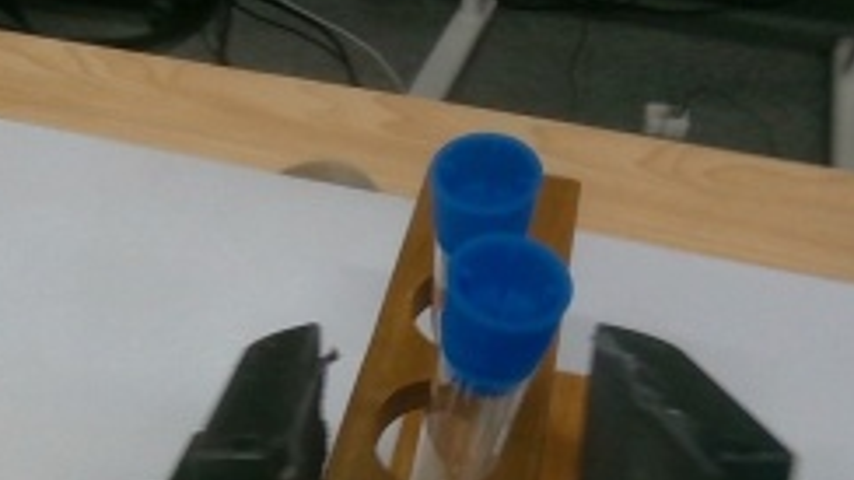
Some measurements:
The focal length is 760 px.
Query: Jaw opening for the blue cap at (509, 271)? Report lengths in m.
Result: around 0.014 m
